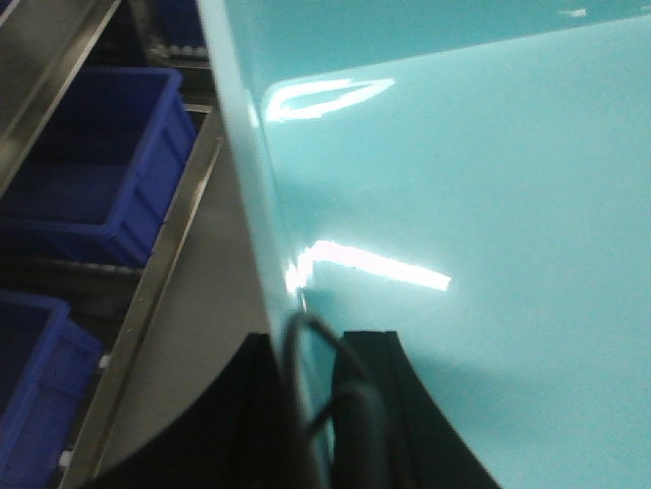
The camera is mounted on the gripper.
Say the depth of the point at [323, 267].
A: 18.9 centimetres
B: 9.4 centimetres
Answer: A
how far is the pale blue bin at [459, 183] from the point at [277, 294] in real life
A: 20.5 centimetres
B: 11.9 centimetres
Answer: B
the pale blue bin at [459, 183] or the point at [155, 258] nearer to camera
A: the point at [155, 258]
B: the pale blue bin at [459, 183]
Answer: B
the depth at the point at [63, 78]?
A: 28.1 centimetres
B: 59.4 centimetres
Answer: B
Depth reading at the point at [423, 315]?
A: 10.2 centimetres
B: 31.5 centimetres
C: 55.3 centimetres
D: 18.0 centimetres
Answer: D
